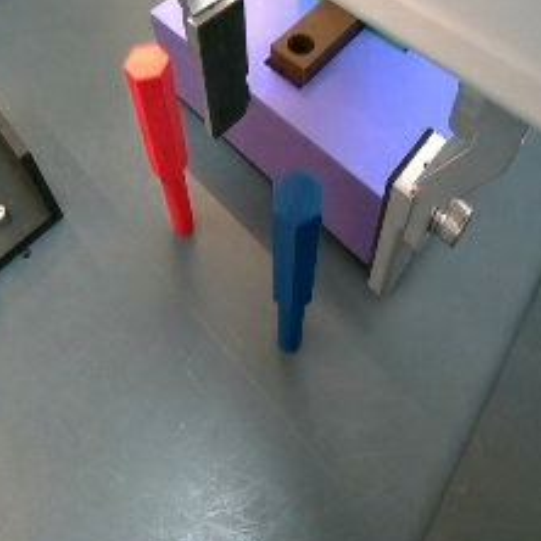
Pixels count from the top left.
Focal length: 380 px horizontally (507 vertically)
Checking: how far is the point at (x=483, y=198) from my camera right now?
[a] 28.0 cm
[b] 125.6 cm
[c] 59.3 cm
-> a
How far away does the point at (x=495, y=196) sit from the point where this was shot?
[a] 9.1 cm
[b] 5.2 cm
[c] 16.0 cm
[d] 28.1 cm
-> d
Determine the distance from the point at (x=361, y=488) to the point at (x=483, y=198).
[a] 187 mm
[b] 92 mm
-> a
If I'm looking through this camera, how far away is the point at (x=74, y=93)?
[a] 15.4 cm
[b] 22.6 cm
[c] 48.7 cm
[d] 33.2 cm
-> d
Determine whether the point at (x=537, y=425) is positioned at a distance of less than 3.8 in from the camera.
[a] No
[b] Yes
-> a
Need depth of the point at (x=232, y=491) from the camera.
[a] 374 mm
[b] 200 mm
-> b
